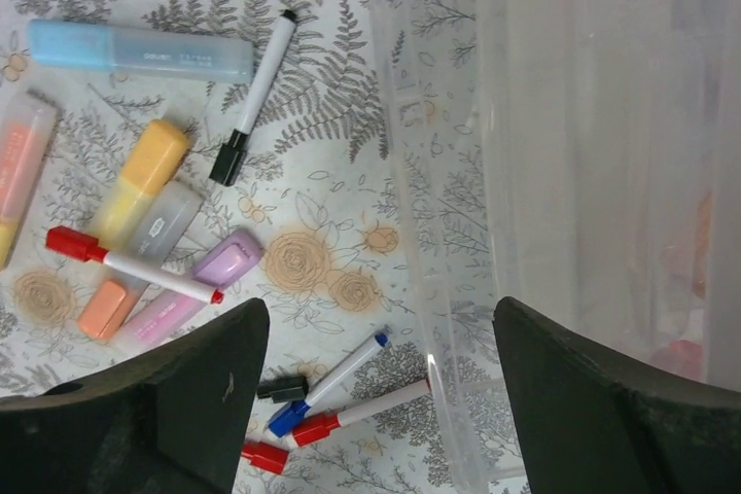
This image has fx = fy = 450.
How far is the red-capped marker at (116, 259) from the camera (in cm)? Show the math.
True span ≈ 10.6 cm
Endpoints: (47, 234), (222, 299)
Apparent span = √((222 − 47)² + (299 − 234)²) = 187 px
Depth = focal length × true span ÷ apparent span = 450 × 10.6 ÷ 187 = 25.5 cm
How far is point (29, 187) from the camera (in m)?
0.266
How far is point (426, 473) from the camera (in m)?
0.329
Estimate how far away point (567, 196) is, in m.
0.273
